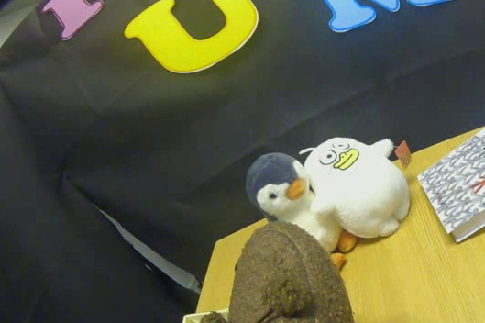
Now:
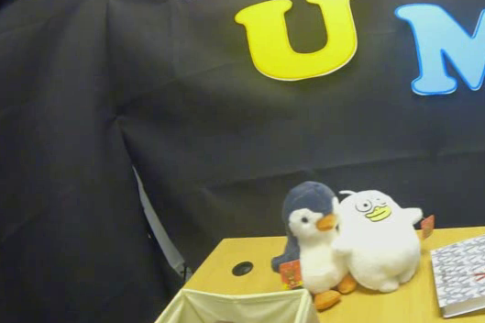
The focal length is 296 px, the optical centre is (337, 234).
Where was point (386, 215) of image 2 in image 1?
[354, 158]
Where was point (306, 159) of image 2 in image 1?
[258, 134]
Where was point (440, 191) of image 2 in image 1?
[405, 113]
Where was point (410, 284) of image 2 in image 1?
[409, 218]
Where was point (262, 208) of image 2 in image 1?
[238, 198]
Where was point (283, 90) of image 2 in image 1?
[204, 80]
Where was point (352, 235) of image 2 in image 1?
[328, 191]
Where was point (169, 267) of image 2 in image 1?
[183, 289]
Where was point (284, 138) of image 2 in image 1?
[225, 123]
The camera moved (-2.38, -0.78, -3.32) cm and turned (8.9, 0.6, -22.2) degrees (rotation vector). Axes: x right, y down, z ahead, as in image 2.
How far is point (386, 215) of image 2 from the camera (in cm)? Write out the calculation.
Match in image 1: (354, 158)
Lens distortion: too large to triangulate
Depth ~ 48.5 cm
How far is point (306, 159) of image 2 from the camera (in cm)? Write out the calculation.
Match in image 1: (258, 134)
Lens distortion: too large to triangulate
Depth ~ 70.6 cm
